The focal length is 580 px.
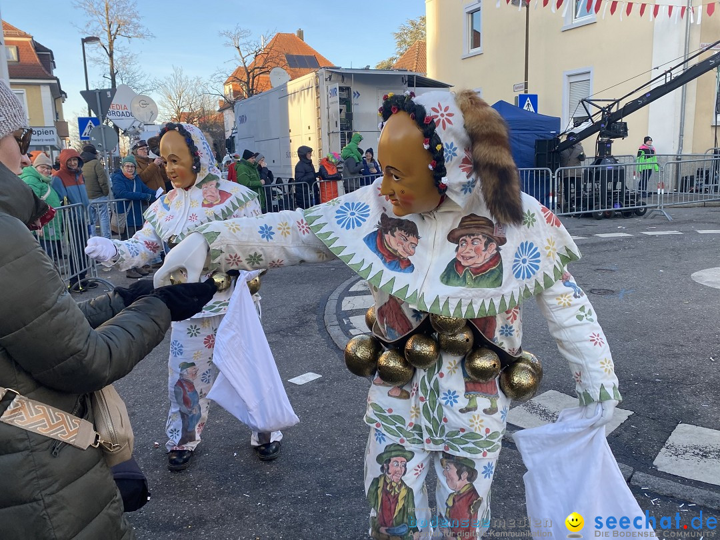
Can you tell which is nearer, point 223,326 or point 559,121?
point 223,326

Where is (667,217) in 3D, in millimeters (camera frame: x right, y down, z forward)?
(6569, -1134, 12352)

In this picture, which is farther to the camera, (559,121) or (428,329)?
(559,121)

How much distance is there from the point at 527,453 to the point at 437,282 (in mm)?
700

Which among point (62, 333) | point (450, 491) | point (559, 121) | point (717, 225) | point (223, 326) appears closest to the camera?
point (62, 333)

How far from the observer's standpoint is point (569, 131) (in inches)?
597

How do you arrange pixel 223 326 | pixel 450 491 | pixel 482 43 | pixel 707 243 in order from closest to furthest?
pixel 450 491 < pixel 223 326 < pixel 707 243 < pixel 482 43

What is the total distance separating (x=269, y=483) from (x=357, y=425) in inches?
31.8

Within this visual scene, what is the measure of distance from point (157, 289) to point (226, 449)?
2119 millimetres

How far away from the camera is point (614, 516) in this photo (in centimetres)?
190

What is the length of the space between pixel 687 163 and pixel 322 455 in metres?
13.2

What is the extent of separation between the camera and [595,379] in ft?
6.31

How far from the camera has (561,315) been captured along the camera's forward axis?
6.44 ft

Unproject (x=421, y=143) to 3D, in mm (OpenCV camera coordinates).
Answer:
(196, -401, 1834)

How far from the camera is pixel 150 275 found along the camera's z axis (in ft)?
29.9

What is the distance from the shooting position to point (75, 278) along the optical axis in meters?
8.27

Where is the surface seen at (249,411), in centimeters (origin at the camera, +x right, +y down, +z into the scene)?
(-62, 79, 323)

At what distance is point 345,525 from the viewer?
2.83 m

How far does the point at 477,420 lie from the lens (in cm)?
194

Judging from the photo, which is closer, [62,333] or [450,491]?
[62,333]

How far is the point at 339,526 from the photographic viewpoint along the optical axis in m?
2.83

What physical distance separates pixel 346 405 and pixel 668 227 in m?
9.54

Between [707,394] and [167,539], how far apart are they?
3.60m
